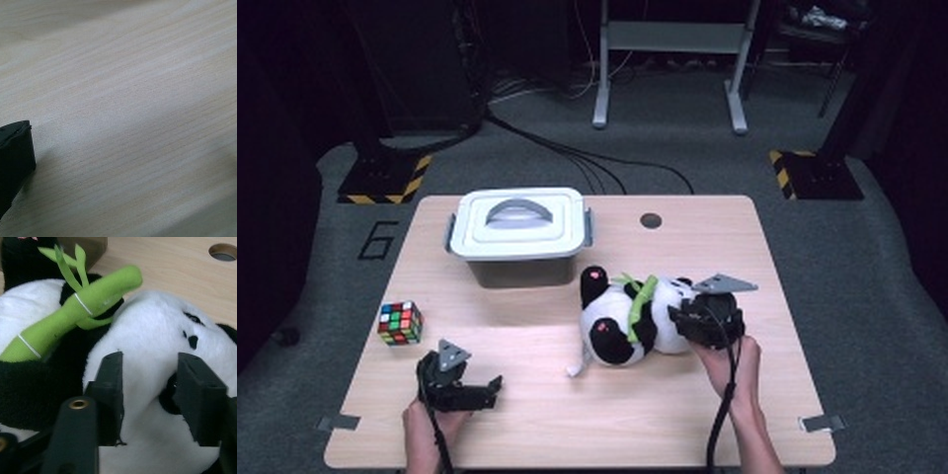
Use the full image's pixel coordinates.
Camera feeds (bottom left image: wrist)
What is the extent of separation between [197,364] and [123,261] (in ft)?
0.960

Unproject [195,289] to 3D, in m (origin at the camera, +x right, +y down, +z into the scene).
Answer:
(0.105, -0.090, 0.287)

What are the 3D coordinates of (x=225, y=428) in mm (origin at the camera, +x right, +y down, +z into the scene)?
(35, 24, 68)

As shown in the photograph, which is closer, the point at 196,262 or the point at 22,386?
the point at 22,386

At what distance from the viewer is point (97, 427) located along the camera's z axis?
0.061 m

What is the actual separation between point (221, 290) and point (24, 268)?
0.240m

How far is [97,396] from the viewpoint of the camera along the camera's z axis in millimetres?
72

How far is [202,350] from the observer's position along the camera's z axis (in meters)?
0.113

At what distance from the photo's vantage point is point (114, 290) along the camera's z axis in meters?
0.134

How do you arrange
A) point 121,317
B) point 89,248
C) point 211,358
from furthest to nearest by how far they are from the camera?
point 89,248 → point 121,317 → point 211,358

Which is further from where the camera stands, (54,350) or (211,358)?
(54,350)

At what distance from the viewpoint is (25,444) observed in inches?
2.48

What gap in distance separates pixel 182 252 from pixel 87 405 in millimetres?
342

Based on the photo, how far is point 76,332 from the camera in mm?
149

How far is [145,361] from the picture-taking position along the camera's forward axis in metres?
0.123

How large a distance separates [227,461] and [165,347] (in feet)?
0.238

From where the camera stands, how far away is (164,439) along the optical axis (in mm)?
126
